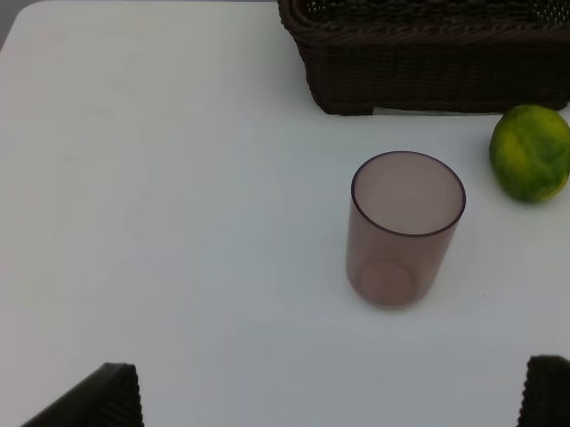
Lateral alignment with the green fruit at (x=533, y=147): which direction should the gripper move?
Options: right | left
right
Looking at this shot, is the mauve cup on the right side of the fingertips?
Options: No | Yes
Yes
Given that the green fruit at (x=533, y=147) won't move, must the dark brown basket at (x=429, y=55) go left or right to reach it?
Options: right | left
right
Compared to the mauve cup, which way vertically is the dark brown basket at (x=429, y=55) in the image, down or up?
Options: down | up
up
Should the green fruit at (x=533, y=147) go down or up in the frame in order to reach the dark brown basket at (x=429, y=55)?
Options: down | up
up
